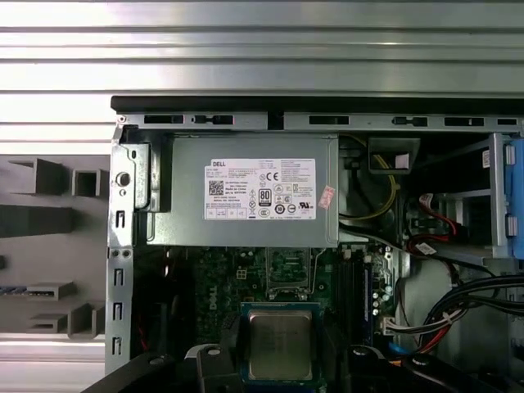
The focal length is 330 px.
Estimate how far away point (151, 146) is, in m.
0.22
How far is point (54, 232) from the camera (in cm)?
35.6
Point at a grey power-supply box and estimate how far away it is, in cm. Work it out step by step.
Location: (257, 190)
Endpoints: (171, 191), (336, 191)
Apparent size = 336 − 171 = 165 px
Physical size ≈ 11.5 cm
Distance = focal length × physical size ÷ apparent size = 330 × 11.5 ÷ 165 = 23.0 cm
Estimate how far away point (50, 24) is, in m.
0.40
